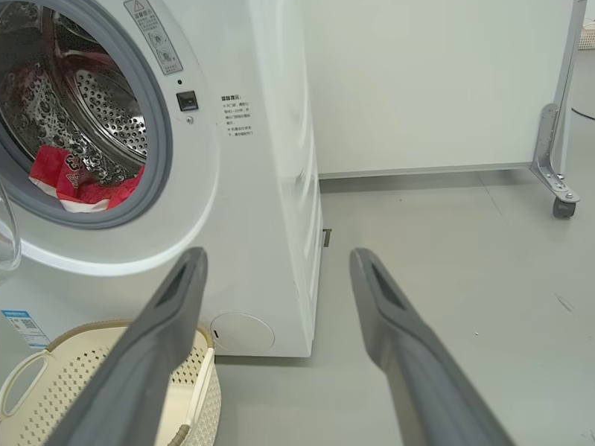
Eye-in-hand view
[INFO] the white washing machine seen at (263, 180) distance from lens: 439 millimeters
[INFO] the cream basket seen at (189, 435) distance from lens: 394 millimeters
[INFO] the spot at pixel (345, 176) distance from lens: 1062 millimeters
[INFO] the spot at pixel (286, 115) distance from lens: 493 millimeters
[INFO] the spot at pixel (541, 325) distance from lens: 632 millimeters
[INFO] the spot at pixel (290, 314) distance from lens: 547 millimeters
